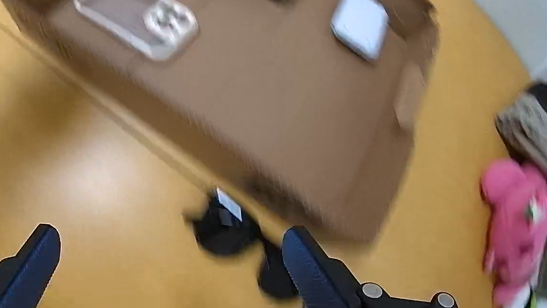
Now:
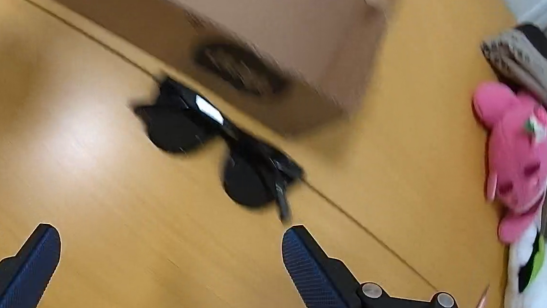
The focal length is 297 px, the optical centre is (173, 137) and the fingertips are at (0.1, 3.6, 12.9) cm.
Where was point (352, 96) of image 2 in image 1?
[375, 229]
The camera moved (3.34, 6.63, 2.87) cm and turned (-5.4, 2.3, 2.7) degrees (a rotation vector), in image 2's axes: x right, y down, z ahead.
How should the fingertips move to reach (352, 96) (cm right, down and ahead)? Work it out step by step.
Match in image 1: (375, 229)
Lens distortion: too large to triangulate
Estimated depth: about 15.1 cm
Right of the camera: about 10.6 cm
Down from the camera: about -2.4 cm
Offset = (right, down, depth) - fingertips = (10.6, -2.4, 15.1) - (0.1, 3.6, 12.9) = (10.5, -6.0, 2.2) cm
Is that point where the fingertips would close? no
